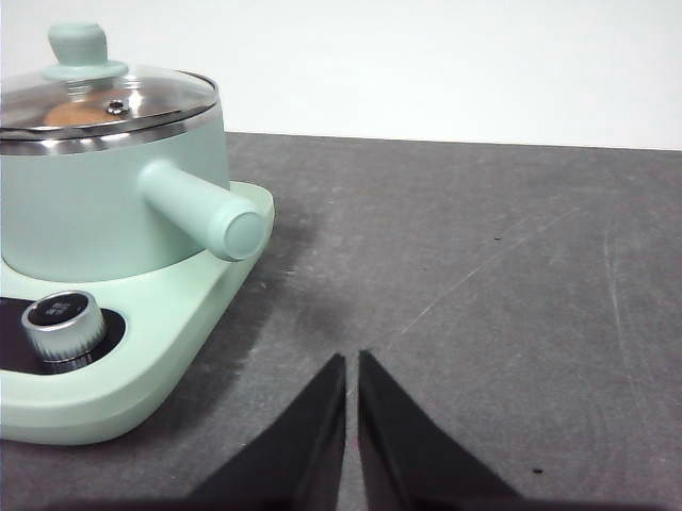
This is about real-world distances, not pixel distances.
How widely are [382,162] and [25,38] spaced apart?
1.828 ft

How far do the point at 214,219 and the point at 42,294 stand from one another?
5.28 inches

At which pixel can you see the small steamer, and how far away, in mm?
(108, 203), 267 mm

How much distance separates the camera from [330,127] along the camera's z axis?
0.725 meters

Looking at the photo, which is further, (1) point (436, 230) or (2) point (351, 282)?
(1) point (436, 230)

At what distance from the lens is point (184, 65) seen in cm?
70.5

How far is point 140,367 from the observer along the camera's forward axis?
229 mm

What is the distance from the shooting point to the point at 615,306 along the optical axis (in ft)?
1.182

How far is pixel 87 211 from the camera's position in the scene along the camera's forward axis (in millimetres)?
266

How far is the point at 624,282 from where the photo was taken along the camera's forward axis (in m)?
0.386

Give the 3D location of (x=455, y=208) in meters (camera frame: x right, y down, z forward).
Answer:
(0.112, -0.049, 0.509)

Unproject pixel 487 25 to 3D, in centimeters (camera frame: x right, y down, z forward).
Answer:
(17.7, -29.5, 62.0)

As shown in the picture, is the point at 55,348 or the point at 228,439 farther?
the point at 228,439

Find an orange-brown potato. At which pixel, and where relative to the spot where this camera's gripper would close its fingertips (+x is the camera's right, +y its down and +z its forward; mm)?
(75,112), offset (-146, -105, 132)

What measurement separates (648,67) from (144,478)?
2.294 ft

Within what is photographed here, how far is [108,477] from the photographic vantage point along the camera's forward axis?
24.0cm

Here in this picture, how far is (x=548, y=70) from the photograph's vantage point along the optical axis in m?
0.633

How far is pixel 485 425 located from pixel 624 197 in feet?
1.252

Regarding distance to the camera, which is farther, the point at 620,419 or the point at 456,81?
the point at 456,81
